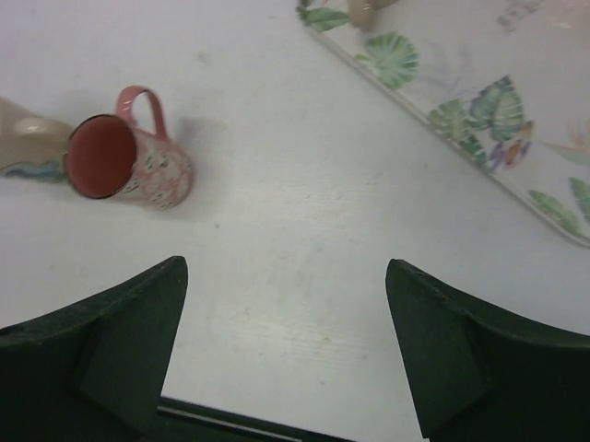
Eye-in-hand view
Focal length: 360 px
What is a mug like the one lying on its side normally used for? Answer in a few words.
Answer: Drinking hot beverages
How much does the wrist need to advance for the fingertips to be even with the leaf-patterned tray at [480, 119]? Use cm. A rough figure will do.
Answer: Around 25 centimetres
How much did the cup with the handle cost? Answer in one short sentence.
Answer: The photo can't show what the cup cost.
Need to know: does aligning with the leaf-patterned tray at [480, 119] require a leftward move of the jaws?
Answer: Nope
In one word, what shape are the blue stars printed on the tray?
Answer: Leaves
